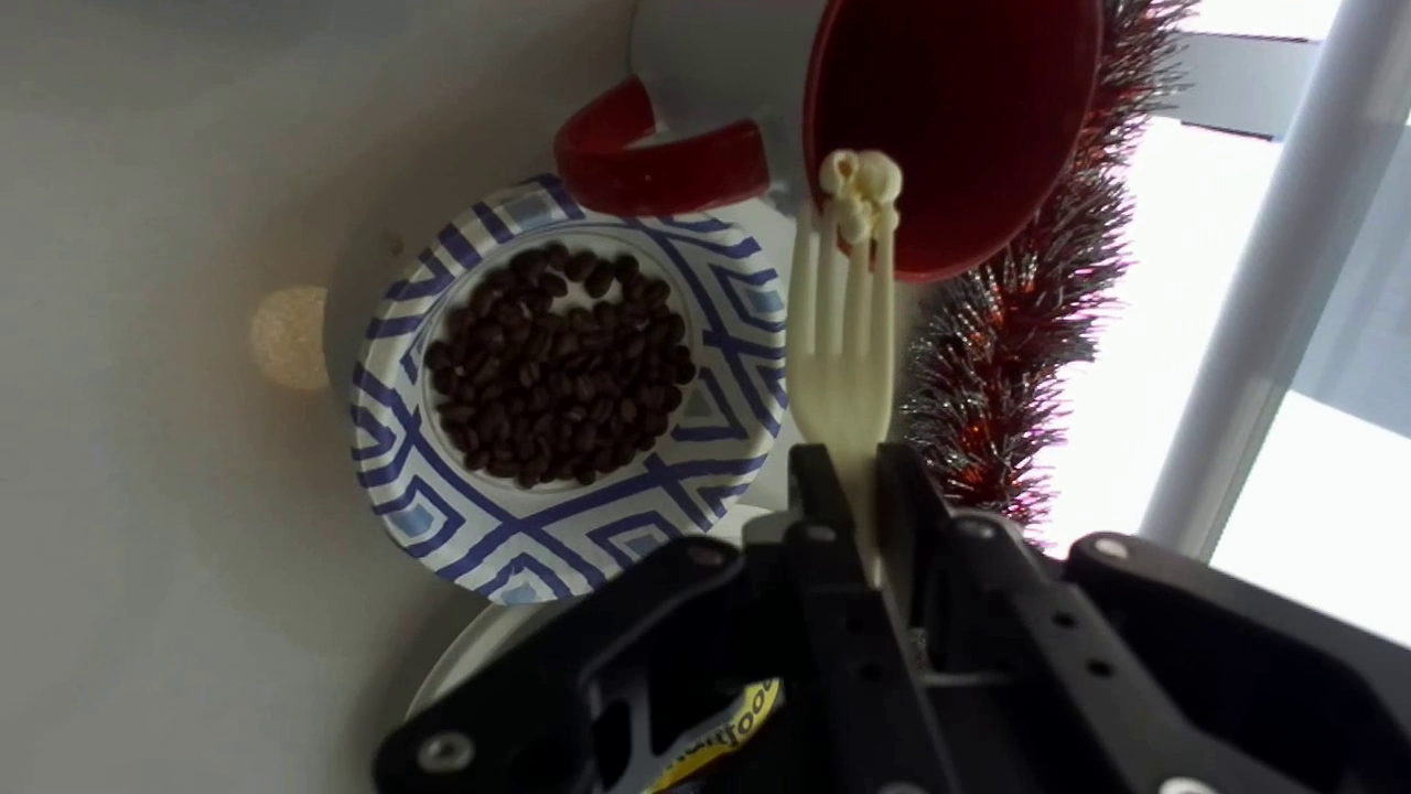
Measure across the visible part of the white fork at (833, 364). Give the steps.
Physical span ≈ 2.4 cm
Opposite edges: (787, 363), (895, 366)
Apparent span = √((895 − 787)² + (366 − 363)²) = 108 px
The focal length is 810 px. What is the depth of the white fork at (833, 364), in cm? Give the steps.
Depth = focal length × physical span / apparent span = 810 × 2.4 / 108 = 18.0 cm
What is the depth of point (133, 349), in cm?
22.3
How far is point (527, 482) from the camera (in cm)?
29.0
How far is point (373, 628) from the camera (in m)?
0.299
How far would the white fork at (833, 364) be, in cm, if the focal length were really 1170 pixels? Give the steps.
Depth = focal length × physical span / apparent span = 1170 × 2.4 / 108 = 26.0 cm
